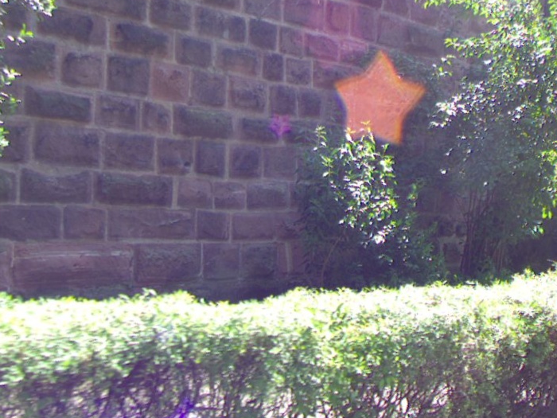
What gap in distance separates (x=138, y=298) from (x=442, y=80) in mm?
6612

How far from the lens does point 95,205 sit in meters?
8.33

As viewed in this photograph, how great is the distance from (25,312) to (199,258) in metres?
2.30

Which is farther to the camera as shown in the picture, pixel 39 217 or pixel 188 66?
pixel 188 66

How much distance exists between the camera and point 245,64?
9839 millimetres

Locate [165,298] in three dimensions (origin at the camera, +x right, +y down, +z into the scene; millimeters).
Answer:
(-1311, 985, 8941)

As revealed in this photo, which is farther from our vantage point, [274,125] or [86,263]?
[274,125]

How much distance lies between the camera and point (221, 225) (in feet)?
31.4

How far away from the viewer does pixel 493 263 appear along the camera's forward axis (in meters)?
11.9

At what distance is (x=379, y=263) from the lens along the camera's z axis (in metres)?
9.60

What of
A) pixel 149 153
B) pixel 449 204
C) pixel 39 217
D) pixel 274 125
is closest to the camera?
pixel 39 217

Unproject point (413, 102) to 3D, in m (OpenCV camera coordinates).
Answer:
(1.74, -1.34, 10.51)

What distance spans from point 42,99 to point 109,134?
894mm

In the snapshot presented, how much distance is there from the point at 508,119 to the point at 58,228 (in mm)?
5707

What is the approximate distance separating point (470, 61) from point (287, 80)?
433 cm

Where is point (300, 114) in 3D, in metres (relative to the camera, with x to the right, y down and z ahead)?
(0.27, -1.21, 10.59)

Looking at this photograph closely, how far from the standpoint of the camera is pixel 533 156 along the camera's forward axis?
10.1 m

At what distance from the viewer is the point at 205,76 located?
9.40m

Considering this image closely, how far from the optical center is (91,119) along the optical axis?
8275mm

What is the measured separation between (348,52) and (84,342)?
19.1 ft

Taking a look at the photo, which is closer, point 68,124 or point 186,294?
point 68,124

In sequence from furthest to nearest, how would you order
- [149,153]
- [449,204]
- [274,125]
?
[449,204] > [274,125] > [149,153]

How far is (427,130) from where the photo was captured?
37.6ft
